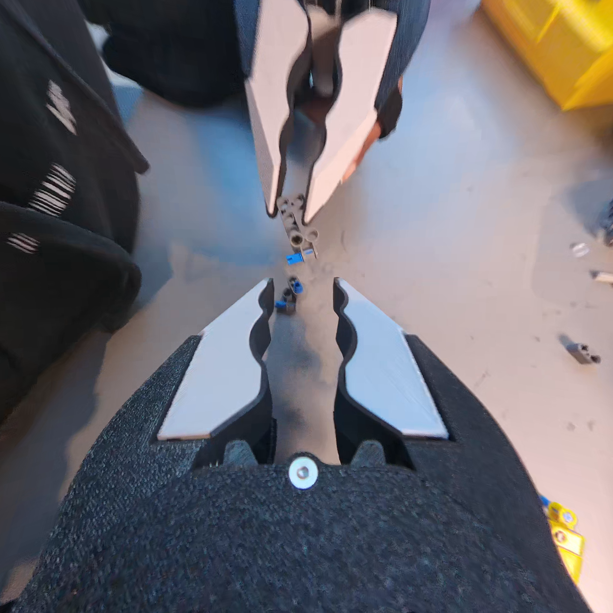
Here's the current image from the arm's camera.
**Quick one: depth of the bin at (557, 49)? (Unit: centimeters) Answer in a sentence.**
That's 22 centimeters.

**Guess how far the grey assembly at (297, 229) is from the lens. (Unit: centimeters) Answer in a sentence.**
It's roughly 14 centimeters from the lens.

**What's the distance from my viewpoint to pixel (211, 105)? (Unit: centimeters) Tell me briefly.**
Looks like 25 centimeters.

**Find the depth of pixel (94, 87). (Unit: centimeters) Tell me briefly.**
17 centimeters, roughly.

**Which object lies further away from the lens, pixel (206, 409) or pixel (307, 383)? Tell me briefly.**
Pixel (307, 383).

**Tell me the distance from the viewpoint to pixel (600, 355). (Unit: centimeters) Tell me briefly.**
17 centimeters or so.

